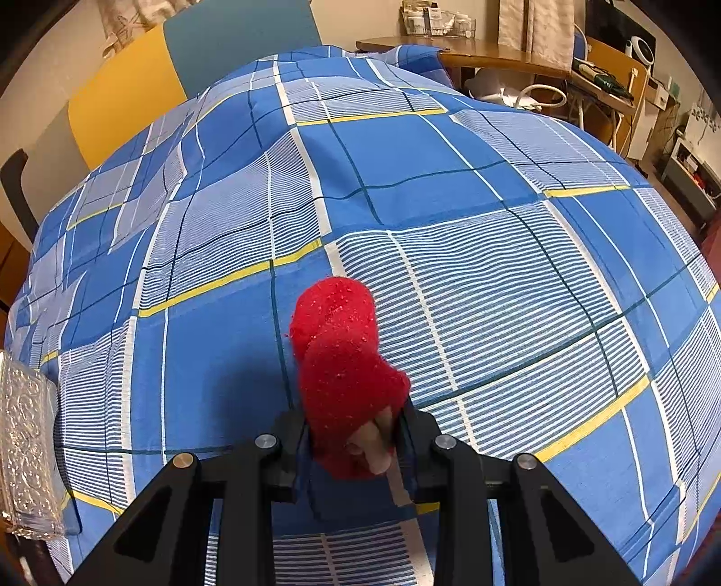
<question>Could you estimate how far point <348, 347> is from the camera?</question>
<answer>The distance from the camera to point <348, 347> is 10.0 cm.</answer>
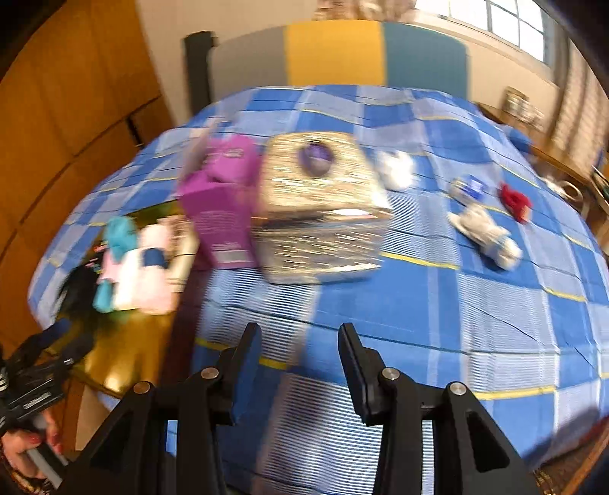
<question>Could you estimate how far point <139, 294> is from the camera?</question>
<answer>The distance from the camera to point <139, 294> is 22.0 cm.</answer>
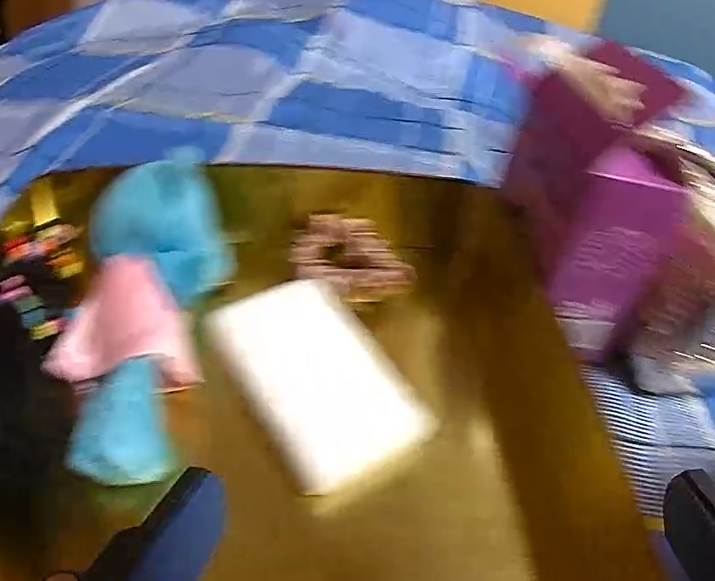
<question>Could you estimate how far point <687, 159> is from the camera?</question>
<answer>The distance from the camera to point <687, 159> is 28.7 cm.</answer>
